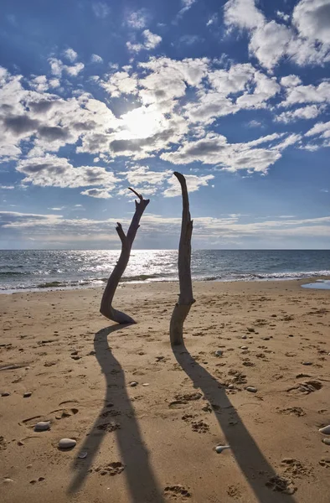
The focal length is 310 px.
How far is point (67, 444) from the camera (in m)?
3.275
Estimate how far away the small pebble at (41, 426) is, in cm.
364.1
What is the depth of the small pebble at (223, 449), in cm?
316.9
